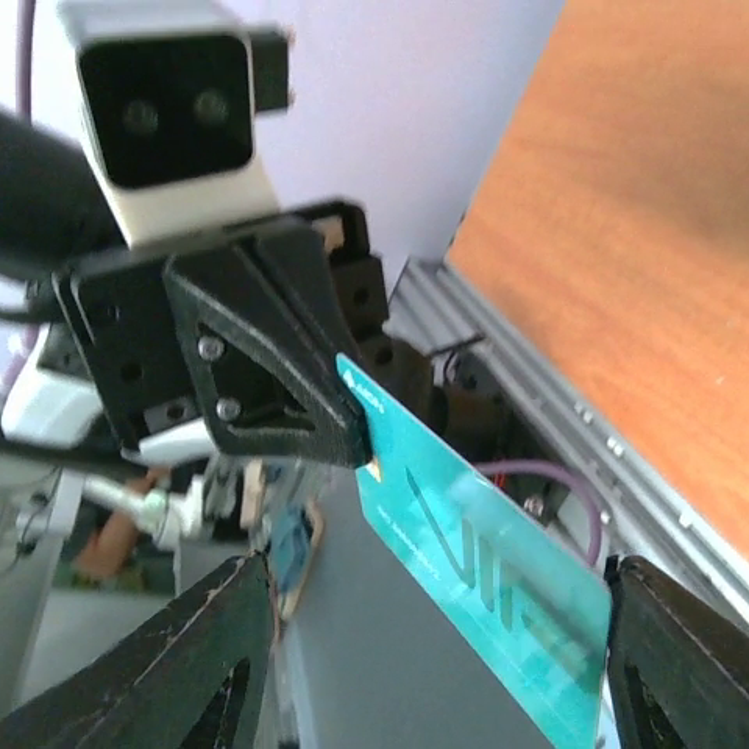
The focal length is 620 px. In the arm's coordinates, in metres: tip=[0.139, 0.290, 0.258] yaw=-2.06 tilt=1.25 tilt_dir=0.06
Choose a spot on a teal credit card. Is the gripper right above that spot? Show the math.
Teal credit card: pixel (525, 601)
Spot straight below the gripper: (528, 597)
Error right in the picture ~ -0.003 m
Error up in the picture ~ -0.001 m
Picture right, in the arm's axes = (cos(yaw), sin(yaw)) = (cos(-2.06), sin(-2.06)) = (-0.470, -0.883)
Picture up, in the arm's axes = (-sin(yaw), cos(yaw)) = (0.883, -0.470)
Move = error right * picture right + error up * picture up = -0.003 * (-0.470, -0.883) + (-0.001) * (0.883, -0.470) = (0.001, 0.003) m
New position = tip + move = (0.139, 0.290) + (0.001, 0.003) = (0.140, 0.293) m
Length of the move = sqrt(0.001**2 + 0.003**2) = 0.003 m
Lined up (within 0.02 m)? 0.003 < 0.02, so yes
